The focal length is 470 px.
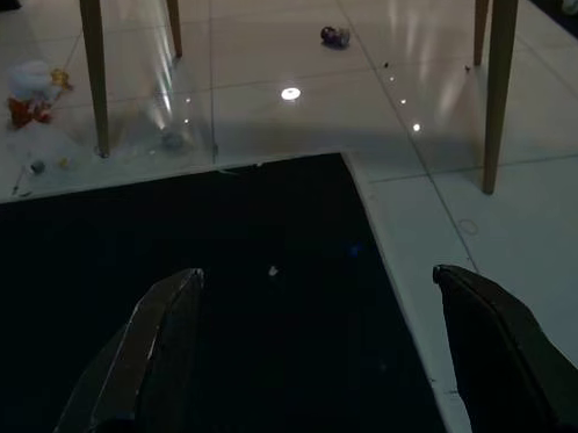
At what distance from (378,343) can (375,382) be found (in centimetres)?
7.3

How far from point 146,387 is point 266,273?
0.890 meters

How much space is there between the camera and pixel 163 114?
4.485 ft

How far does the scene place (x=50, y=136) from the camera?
1.328 metres

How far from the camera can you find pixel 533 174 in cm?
110.3

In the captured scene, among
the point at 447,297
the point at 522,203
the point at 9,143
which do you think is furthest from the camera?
the point at 9,143

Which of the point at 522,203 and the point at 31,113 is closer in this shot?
the point at 522,203

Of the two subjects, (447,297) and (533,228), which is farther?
(533,228)

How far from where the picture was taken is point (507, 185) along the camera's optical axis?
3.559 ft

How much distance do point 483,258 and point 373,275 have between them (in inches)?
8.97

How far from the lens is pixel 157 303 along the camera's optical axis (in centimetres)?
8.9

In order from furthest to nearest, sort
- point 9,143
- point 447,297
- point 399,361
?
point 9,143 > point 399,361 > point 447,297

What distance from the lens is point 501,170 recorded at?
112.3cm

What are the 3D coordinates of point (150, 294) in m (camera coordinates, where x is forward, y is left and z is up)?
(0.098, 0.029, -0.016)

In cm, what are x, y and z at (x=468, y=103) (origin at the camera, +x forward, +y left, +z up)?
(131.0, -49.5, 31.0)

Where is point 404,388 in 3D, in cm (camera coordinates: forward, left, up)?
(79.2, -19.2, -28.6)

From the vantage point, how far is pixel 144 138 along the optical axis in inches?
50.92

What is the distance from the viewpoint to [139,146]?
1.270 meters

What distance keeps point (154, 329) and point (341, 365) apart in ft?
2.590

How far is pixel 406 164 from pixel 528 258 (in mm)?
352

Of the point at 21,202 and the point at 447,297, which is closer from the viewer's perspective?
the point at 447,297

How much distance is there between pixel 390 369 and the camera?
2.671 ft

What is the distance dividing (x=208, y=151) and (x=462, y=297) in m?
1.181
